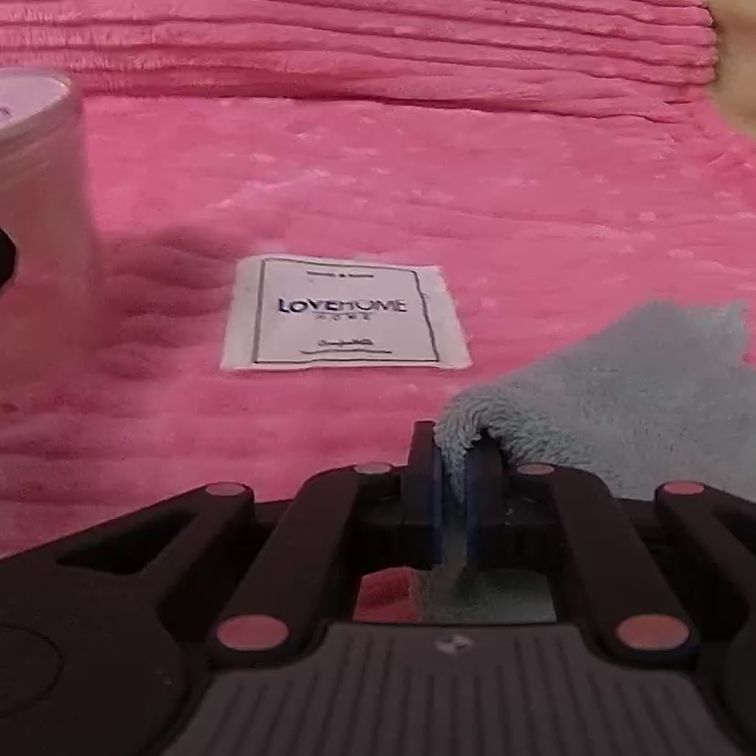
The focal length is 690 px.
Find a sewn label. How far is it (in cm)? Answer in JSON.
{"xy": [346, 312], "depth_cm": 25.5}
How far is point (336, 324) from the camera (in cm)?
24.8
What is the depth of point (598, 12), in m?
0.51
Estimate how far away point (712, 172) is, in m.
0.47
